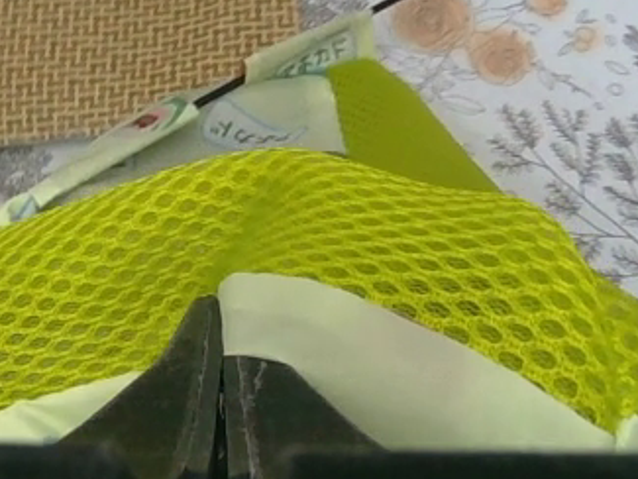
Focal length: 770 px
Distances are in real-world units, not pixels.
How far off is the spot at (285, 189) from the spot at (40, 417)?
0.069 m
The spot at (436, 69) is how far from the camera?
0.397 m or so.
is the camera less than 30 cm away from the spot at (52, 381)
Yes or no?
Yes
